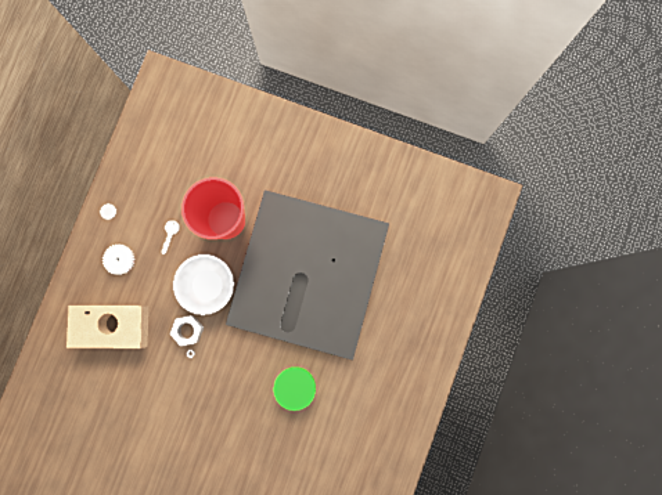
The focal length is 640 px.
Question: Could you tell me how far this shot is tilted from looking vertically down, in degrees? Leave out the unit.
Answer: 6

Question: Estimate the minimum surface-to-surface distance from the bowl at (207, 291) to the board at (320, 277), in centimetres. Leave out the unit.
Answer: 0.6

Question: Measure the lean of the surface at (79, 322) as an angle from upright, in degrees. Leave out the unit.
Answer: 90

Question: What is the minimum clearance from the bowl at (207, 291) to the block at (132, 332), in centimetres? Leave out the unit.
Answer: 4.9

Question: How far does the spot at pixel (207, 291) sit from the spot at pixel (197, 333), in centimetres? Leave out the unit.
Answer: 6.5

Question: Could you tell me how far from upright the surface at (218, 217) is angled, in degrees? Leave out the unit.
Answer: 89

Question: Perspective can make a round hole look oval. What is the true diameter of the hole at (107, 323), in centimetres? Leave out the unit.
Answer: 3.0

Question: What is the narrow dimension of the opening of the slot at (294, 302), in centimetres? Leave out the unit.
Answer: 2.2

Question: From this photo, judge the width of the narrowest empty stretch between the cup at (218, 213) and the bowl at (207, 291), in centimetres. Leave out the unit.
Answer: 2.6

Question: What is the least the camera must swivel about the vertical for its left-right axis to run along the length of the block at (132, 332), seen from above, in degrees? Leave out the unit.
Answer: 0

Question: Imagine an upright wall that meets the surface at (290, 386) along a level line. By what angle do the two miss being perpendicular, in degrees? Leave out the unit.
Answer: 0

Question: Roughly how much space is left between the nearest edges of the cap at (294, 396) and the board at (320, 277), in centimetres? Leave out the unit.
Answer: 3.1

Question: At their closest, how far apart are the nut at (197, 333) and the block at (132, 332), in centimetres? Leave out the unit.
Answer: 3.8

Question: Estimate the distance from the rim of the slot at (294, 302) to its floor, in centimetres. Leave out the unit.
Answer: 1.0

